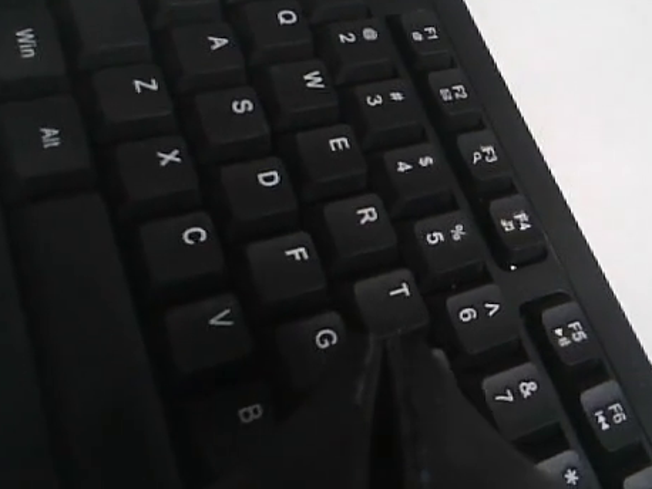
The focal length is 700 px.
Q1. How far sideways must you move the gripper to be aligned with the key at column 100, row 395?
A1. Left: 0.051 metres

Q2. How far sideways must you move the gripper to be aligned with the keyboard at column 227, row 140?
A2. Left: 0.033 metres

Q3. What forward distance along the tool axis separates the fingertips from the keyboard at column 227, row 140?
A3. Around 0.051 metres

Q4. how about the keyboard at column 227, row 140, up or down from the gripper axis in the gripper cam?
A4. Up

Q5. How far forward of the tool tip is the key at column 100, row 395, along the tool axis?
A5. Around 0.008 metres

